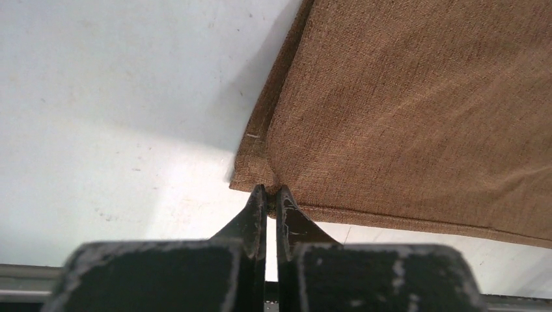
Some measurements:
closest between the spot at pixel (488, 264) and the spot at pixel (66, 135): the spot at pixel (66, 135)
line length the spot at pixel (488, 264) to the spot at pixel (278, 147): 356 millimetres
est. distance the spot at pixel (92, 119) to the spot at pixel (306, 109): 103 millimetres
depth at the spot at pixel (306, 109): 147 millimetres
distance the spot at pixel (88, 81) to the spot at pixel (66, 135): 30 millimetres
